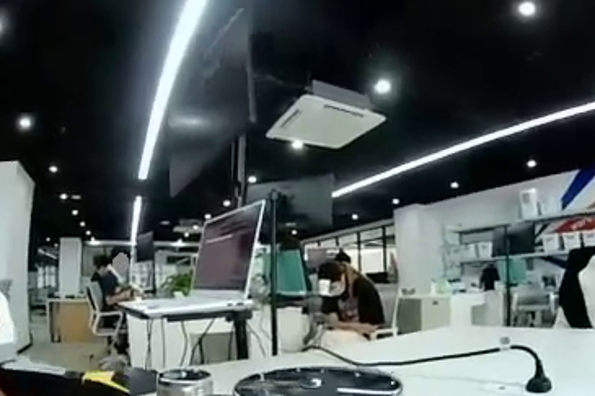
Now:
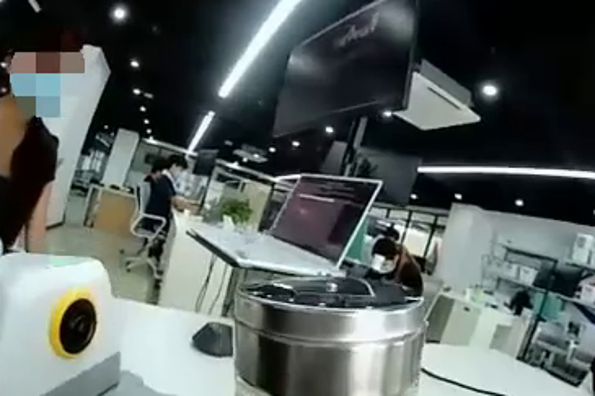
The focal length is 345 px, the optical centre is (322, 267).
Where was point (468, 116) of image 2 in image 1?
[373, 119]
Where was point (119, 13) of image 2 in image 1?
[25, 122]
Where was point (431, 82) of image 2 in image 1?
[325, 99]
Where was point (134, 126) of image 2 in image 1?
[73, 232]
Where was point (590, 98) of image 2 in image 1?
[482, 58]
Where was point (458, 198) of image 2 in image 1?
[397, 202]
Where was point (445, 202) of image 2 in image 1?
[387, 212]
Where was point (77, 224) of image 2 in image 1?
[45, 342]
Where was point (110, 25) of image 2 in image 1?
[19, 136]
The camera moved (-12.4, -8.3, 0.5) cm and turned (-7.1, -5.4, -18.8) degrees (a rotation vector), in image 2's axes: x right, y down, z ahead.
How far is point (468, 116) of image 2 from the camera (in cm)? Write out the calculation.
Same point in image 1: (373, 119)
Lens distortion: too large to triangulate
Estimated depth ≈ 290.8 cm
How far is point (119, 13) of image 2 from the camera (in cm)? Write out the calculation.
Same point in image 1: (25, 122)
Lens distortion: too large to triangulate
Estimated depth ≈ 276.4 cm
